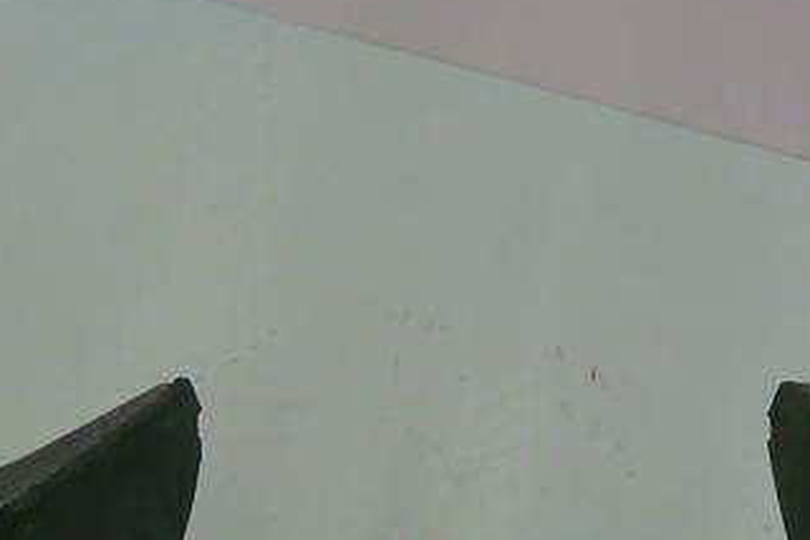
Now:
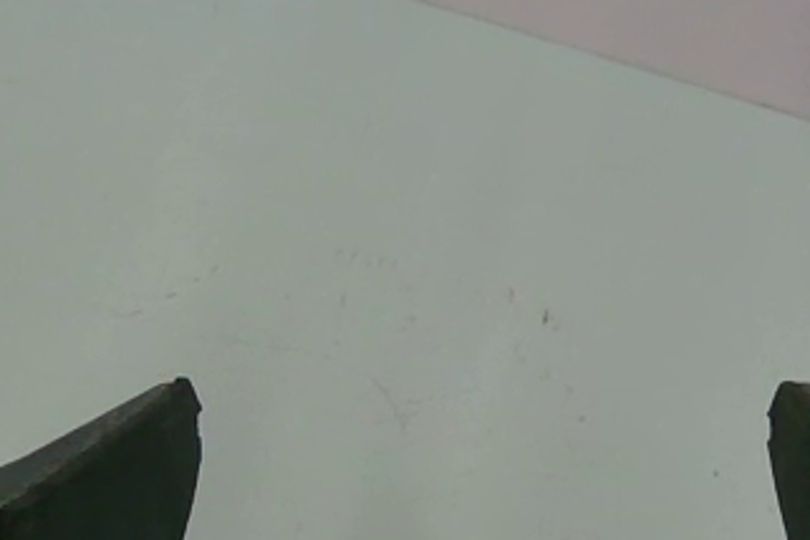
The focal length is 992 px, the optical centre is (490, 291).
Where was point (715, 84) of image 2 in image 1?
[751, 138]
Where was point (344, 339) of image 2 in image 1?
[397, 401]
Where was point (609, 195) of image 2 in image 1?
[650, 252]
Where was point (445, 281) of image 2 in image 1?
[493, 341]
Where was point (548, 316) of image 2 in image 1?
[595, 374]
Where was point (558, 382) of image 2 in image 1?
[607, 439]
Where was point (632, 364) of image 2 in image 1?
[678, 419]
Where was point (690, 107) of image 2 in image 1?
[726, 161]
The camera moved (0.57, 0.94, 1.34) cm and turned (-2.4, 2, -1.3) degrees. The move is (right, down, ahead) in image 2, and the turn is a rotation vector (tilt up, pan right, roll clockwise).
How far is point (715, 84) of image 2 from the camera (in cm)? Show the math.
In image 1: (751, 138)
Lens distortion: small
Without the rotation = (751, 138) rotated by (2.4, -2, 1.3) degrees = (720, 102)
Parallax in y = 102 - 84 = 18 px
Pixels from centre = 102 - 291 = -189 px
Depth = (focal length × move down - pixels from centre × move ahead) / parallax = (992 × 0.94 - (-189) × 1.34) / 18 = (932.48 - (-253.26)) / 18 = 1185.74 / 18 = 65.9 cm
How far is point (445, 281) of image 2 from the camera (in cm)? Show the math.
In image 1: (493, 341)
Lens distortion: small
Without the rotation = (493, 341) rotated by (2.4, -2, 1.3) degrees = (458, 299)
Parallax in y = 299 - 281 = 18 px
Pixels from centre = 299 - 291 = 8 px
Depth = (focal length × move down - pixels from centre × move ahead) / parallax = (992 × 0.94 - 8 × 1.34) / 18 = (932.48 - 10.72) / 18 = 921.76 / 18 = 51.2 cm
